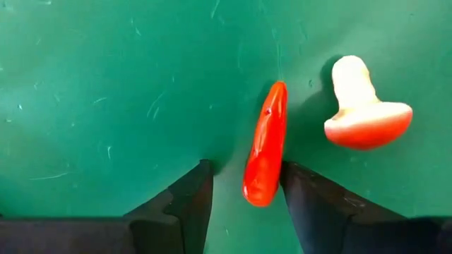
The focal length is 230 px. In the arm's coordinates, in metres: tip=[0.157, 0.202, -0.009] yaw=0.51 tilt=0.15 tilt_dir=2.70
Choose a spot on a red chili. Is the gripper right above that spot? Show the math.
Red chili: pixel (261, 178)
Spot straight below the gripper: (249, 169)
Error right in the image ≈ 0.005 m
Error up in the image ≈ 0.001 m
Image right, in the arm's axes = (cos(yaw), sin(yaw)) = (cos(0.51), sin(0.51)) = (0.873, 0.488)
Image up, in the arm's axes = (-sin(yaw), cos(yaw)) = (-0.488, 0.873)
Move = error right × image right + error up × image up = 0.005 × (0.873, 0.488) + 0.001 × (-0.488, 0.873) = (0.004, 0.003) m
Goal = tip + move = (0.157, 0.202) + (0.004, 0.003) = (0.161, 0.205) m
Distance to move = √(0.004² + 0.003²) = 0.005 m
Lined up (within 0.02 m)? 0.005 < 0.02, so yes
